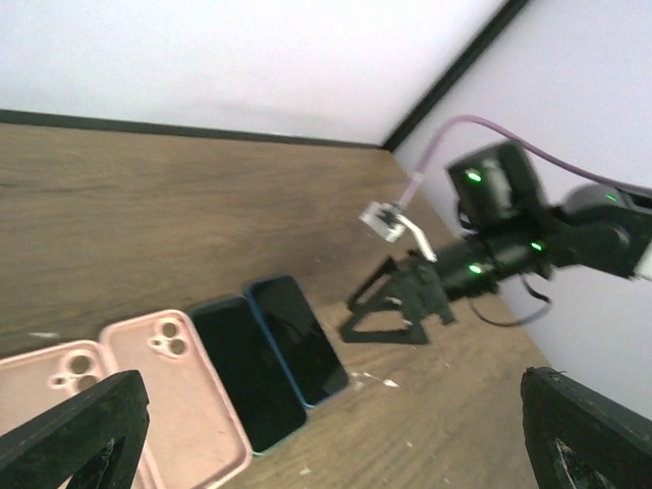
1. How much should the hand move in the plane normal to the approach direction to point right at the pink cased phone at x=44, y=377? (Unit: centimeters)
It's 20.9 cm left and 13.5 cm down in the gripper's frame.
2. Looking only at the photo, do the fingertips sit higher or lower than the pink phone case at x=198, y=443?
In the photo, the fingertips appear higher than the pink phone case at x=198, y=443.
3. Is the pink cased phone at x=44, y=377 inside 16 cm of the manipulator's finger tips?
no
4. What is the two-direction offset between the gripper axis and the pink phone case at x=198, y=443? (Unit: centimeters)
To center the pink phone case at x=198, y=443 on the tool axis, the gripper moves 10.7 cm left and 20.5 cm down.
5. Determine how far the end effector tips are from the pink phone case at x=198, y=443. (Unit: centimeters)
Looks like 27.7 cm.
